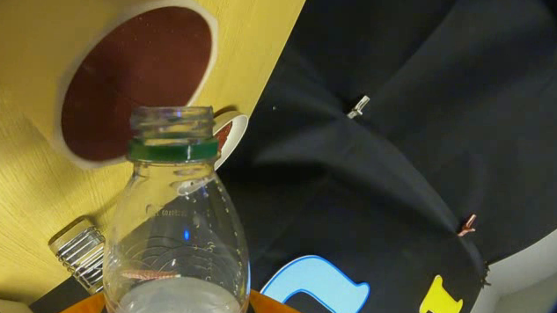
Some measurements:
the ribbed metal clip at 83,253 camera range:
281 mm
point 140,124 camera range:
84 mm
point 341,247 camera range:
778 mm
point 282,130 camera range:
930 mm
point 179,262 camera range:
84 mm
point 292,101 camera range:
996 mm
